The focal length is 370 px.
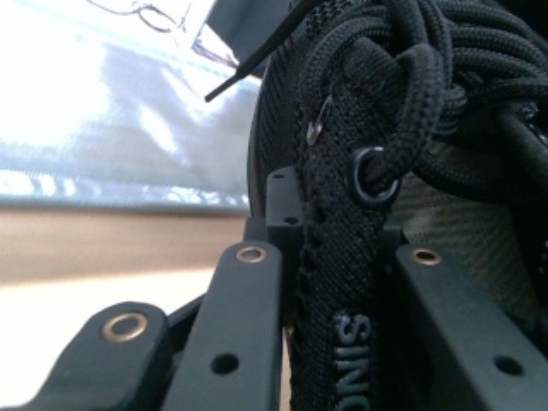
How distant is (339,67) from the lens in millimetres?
82

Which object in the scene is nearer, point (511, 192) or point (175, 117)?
point (511, 192)

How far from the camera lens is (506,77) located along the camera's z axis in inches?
3.27

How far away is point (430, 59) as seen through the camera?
0.222 feet

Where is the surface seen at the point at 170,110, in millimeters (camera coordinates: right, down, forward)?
(-111, -103, 407)

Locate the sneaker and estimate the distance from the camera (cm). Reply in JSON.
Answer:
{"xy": [459, 103], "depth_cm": 8.3}

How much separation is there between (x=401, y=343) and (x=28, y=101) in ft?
1.086

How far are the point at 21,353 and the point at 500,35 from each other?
0.240 m

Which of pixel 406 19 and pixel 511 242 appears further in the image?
pixel 511 242

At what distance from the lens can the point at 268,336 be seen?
57 millimetres

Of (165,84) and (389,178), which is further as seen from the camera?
(165,84)

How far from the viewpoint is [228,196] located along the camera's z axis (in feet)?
1.215

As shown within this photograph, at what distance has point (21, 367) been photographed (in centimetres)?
18.9

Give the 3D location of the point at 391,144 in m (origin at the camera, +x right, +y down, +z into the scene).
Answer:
(0.022, -0.012, 0.070)

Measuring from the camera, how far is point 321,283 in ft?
0.249

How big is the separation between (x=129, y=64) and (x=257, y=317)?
42.7 centimetres

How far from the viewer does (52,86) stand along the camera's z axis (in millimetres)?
325

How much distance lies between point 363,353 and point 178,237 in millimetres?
247
